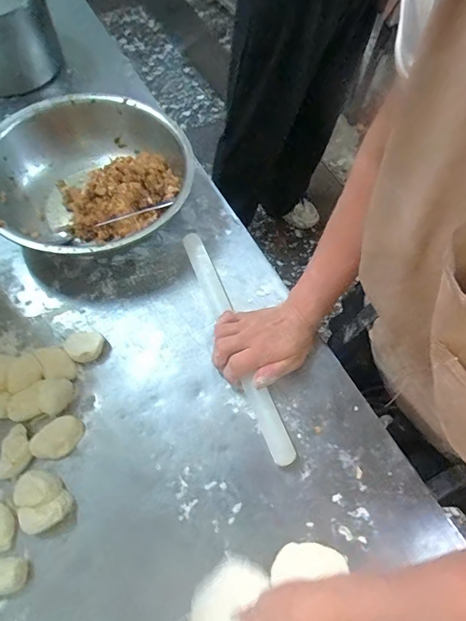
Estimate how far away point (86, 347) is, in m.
0.48
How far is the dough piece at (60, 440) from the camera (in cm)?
43.9
